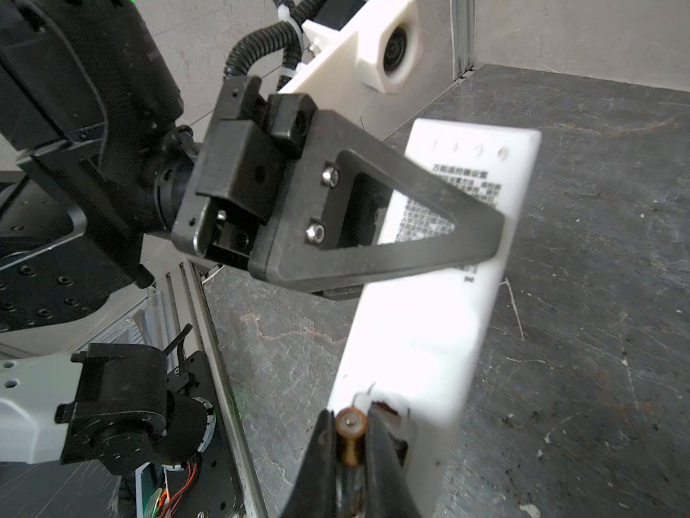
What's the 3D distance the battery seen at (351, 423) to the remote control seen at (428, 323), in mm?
approx 42 mm
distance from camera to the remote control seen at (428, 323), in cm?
10.5 cm.
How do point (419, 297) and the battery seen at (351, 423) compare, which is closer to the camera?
The battery seen at (351, 423) is nearer the lens.
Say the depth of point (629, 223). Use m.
Somewhere near 0.309 m.
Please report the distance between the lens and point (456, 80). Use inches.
Maybe 24.7 in.
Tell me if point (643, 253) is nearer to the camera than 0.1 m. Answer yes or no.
No.
